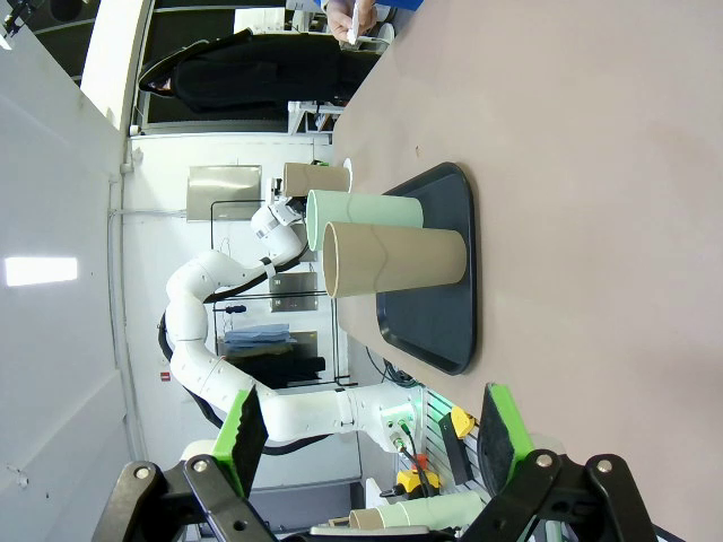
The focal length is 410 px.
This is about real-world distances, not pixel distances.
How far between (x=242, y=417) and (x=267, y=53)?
2401 millimetres

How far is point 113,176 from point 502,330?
13.922 feet

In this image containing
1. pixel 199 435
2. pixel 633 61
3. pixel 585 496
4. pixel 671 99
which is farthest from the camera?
pixel 199 435

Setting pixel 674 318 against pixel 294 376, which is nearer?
pixel 674 318

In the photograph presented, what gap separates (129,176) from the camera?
382.8cm

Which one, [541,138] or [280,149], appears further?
[280,149]

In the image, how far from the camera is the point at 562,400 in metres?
0.321

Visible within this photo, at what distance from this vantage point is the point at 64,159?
2.393 m

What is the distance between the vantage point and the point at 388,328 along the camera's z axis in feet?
2.406

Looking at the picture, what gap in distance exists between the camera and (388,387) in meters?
1.012

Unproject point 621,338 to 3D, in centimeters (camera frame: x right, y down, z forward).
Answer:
(18.8, 3.9, 25.9)

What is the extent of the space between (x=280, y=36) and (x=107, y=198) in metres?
2.502

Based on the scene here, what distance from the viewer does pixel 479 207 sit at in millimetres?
441

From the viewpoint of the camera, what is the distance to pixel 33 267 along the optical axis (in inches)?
79.62

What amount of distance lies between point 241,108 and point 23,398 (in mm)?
2314

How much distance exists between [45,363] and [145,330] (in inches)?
68.62

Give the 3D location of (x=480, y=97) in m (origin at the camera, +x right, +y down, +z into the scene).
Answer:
(0.130, -0.211, 0.417)

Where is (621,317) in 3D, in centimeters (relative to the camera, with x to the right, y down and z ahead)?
(18.7, 2.4, 25.9)

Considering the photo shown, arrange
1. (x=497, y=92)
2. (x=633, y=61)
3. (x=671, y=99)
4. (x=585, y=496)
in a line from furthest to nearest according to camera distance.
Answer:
(x=497, y=92)
(x=633, y=61)
(x=671, y=99)
(x=585, y=496)

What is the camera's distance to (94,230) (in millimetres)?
3117

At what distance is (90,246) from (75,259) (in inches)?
14.57

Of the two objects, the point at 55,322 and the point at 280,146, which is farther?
the point at 280,146

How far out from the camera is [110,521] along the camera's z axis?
7.0 centimetres
